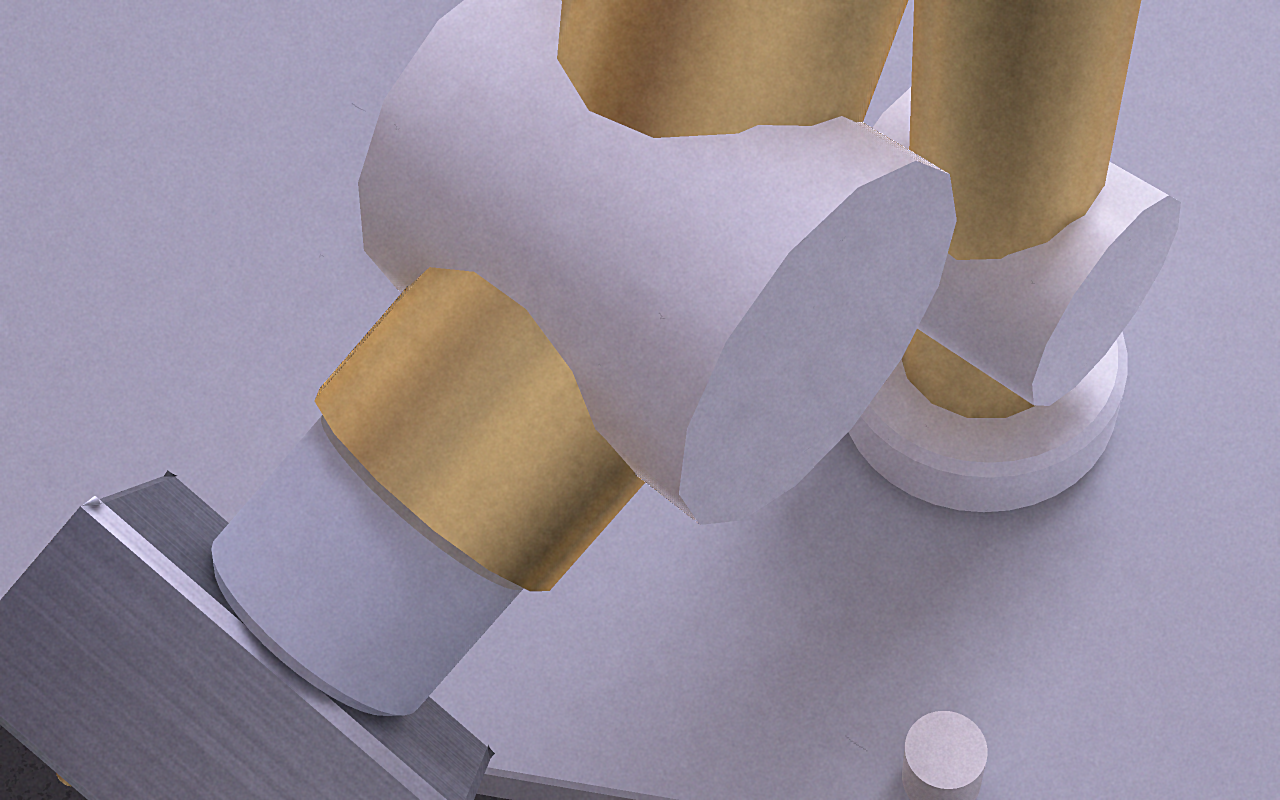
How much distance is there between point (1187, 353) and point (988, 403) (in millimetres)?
109

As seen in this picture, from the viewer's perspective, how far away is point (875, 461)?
24.97 inches

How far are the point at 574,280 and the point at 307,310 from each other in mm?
436

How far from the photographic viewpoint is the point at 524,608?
0.628 meters

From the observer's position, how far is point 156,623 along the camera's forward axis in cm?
32.0

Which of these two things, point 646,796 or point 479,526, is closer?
point 479,526

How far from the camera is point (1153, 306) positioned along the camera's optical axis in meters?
0.672

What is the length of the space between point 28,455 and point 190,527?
37.9 cm

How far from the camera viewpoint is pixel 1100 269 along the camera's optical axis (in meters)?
0.521

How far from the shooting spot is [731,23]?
0.948 feet

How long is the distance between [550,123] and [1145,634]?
0.380 metres

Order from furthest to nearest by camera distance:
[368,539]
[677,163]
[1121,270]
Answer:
1. [1121,270]
2. [368,539]
3. [677,163]

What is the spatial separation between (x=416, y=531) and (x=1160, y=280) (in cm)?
45.1

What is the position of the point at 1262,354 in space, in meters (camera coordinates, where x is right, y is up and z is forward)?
(0.248, 0.018, 0.654)

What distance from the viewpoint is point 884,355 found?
1.132ft

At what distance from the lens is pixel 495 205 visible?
1.011 feet

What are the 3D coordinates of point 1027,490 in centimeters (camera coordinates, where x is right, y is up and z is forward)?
(14.5, -3.4, 61.4)

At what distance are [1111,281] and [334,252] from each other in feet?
1.146

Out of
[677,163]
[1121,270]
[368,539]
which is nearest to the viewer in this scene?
[677,163]

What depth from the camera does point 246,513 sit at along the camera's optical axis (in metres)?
0.332

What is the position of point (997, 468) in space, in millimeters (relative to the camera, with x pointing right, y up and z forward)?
(131, -25, 602)

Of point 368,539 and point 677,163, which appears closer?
point 677,163
